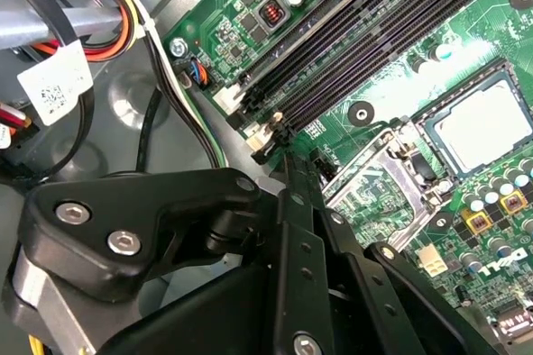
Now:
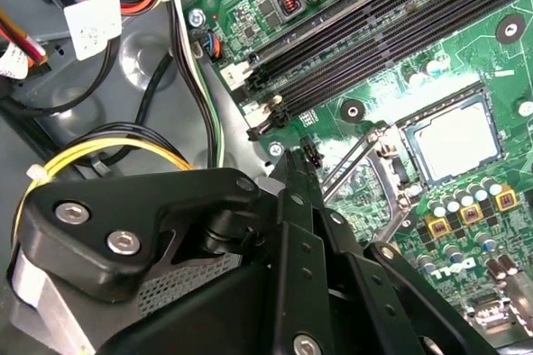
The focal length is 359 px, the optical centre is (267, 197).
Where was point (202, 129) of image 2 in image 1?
[205, 159]
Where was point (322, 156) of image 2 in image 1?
[336, 167]
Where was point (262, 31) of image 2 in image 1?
[250, 48]
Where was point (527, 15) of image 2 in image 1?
out of view
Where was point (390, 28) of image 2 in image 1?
[387, 18]
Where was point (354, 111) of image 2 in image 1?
[363, 113]
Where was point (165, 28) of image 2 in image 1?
[148, 64]
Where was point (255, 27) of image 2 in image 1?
[241, 45]
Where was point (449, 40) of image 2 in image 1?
[456, 18]
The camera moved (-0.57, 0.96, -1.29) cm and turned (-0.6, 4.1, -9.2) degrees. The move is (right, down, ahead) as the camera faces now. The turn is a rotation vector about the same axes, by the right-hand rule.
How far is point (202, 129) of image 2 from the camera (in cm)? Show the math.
Match in image 1: (205, 159)
Lens distortion: small
With the camera's turn undone = (205, 159) rotated by (0.6, -4.1, 9.2) degrees = (186, 143)
Shift in x = 186 - 202 = -16 px
Pixels from centre = 186 - 267 = -81 px
Depth = (focal length * move right - pixels from centre * move ahead) / shift = (359 * (-0.57) - (-81) * (-1.29)) / (-16) = (-204.63 - 104.49) / (-16) = -309.12 / (-16) = 19.3 cm
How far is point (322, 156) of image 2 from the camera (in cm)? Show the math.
Match in image 1: (336, 167)
Lens distortion: small
With the camera's turn undone = (336, 167) rotated by (0.6, -4.1, 9.2) degrees = (314, 173)
Shift in y = 173 - 156 = 17 px
Pixels from centre = 173 - 197 = -24 px
Depth = (focal length * move down - pixels from centre * move ahead) / shift = (359 * 0.96 - (-24) * (-1.29)) / 17 = (344.64 - 30.96) / 17 = 313.68 / 17 = 18.5 cm
